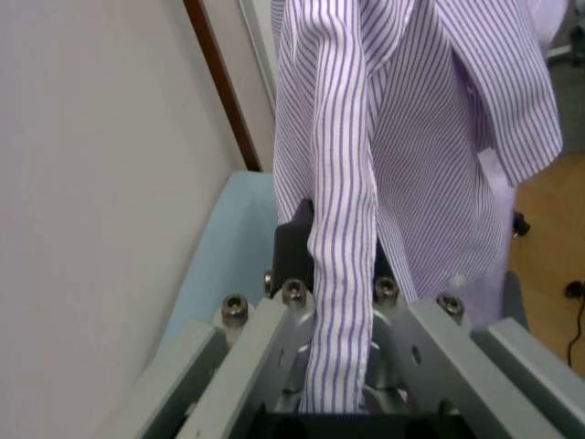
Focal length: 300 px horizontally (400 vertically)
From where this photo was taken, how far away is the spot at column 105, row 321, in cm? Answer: About 48.7 centimeters
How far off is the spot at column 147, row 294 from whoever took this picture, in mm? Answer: About 571 millimeters
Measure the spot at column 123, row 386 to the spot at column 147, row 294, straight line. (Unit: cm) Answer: About 12.5 centimeters
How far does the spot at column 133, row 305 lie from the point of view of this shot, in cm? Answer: About 54.0 centimeters
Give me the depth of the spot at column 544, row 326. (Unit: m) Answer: About 1.077 meters
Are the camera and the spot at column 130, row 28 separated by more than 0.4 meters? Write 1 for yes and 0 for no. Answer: 1
